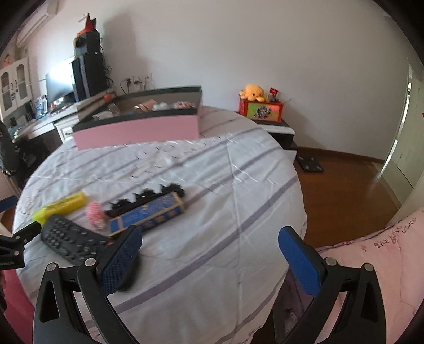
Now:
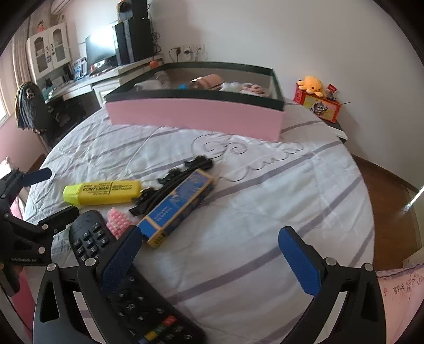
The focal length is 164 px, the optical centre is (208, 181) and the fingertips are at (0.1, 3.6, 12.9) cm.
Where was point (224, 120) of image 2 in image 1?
[158, 132]
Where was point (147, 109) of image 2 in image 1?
[103, 134]
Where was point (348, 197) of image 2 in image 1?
[260, 160]
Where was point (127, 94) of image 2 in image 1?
[88, 123]
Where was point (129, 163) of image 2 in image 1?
[94, 171]
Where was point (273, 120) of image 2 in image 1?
[191, 123]
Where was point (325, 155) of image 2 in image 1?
[240, 138]
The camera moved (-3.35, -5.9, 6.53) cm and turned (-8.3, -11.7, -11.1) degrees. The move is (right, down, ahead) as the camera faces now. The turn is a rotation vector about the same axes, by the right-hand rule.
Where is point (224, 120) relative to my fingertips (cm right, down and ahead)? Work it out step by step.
In image 1: (158, 132)
Lens distortion: too large to triangulate
Depth ≈ 19.7 cm
Right of the camera ≈ 1.9 cm
Down from the camera ≈ -7.7 cm
Offset = (right, down, depth) − fingertips = (1.9, -7.7, 19.7) − (0.1, 3.6, 12.9) = (1.8, -11.3, 6.8) cm
Would the fingertips close on that exact spot? no
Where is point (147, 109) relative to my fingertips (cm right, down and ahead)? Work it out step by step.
In image 1: (103, 134)
Lens distortion: too large to triangulate
Depth ≈ 21.3 cm
Right of the camera ≈ -9.1 cm
Down from the camera ≈ -10.5 cm
Offset = (right, down, depth) − fingertips = (-9.1, -10.5, 21.3) − (0.1, 3.6, 12.9) = (-9.2, -14.1, 8.4) cm
Would the fingertips close on that exact spot? no
